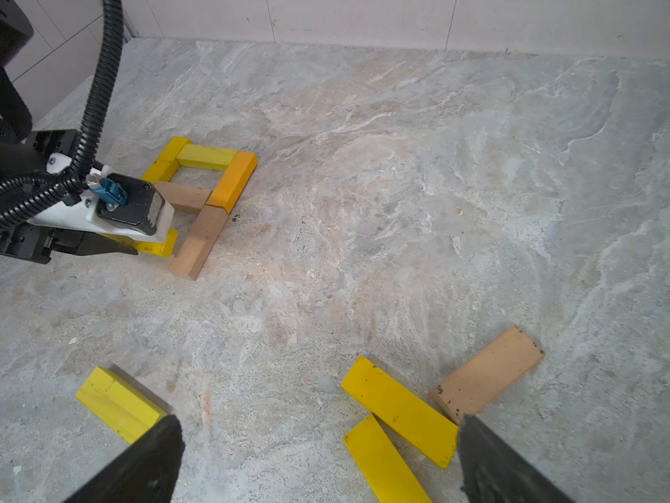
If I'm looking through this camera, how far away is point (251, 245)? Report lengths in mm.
330 millimetres
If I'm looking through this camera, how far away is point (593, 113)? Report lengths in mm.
381 millimetres
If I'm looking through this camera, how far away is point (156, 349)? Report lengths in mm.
274 millimetres
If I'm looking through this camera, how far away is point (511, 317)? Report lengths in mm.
263 millimetres
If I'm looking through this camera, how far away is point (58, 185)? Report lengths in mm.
160 millimetres
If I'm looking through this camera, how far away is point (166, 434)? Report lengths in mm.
79 millimetres
